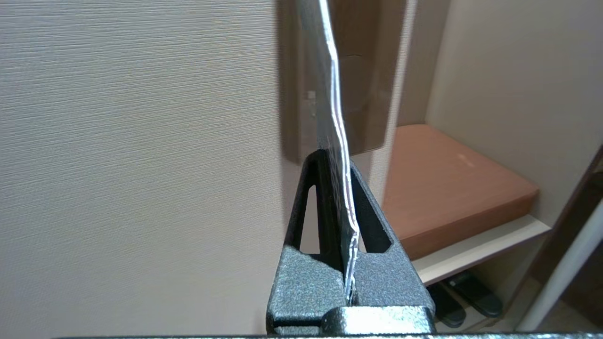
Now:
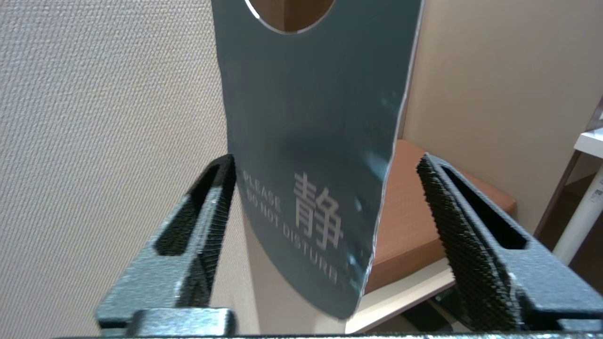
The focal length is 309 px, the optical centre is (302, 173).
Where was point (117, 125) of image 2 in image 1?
[177, 75]
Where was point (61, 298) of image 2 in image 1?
[120, 234]
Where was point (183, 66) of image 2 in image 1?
[238, 22]
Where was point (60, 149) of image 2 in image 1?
[128, 95]
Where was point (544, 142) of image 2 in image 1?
[573, 129]
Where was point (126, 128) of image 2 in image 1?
[185, 79]
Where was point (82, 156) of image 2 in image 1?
[146, 102]
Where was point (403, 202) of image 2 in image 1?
[423, 184]
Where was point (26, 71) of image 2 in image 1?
[106, 20]
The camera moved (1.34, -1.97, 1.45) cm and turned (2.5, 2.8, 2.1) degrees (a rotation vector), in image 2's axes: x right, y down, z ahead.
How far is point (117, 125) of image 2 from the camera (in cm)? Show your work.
Match in image 1: (177, 75)
Lens distortion: small
Without the rotation = (177, 75) rotated by (-2.5, -2.8, -2.1) degrees = (157, 93)
Shift in x = 157 - 117 = 40 px
Pixels from centre = 157 - 302 = -145 px
Depth = (focal length * move right - pixels from centre * move ahead) / shift = (309 * 1.34 - (-145) * 1.45) / 40 = (414.06 - (-210.25)) / 40 = 624.31 / 40 = 15.6 cm
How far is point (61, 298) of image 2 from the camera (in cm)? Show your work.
Match in image 1: (120, 234)
Lens distortion: small
Without the rotation = (120, 234) rotated by (-2.5, -2.8, -2.1) degrees = (100, 257)
Shift in y = 257 - 298 = -41 px
Pixels from centre = 257 - 173 = 84 px
Depth = (focal length * move down - pixels from centre * move ahead) / shift = (309 * (-1.97) - 84 * 1.45) / (-41) = (-608.73 - 121.8) / (-41) = -730.53 / (-41) = 17.8 cm
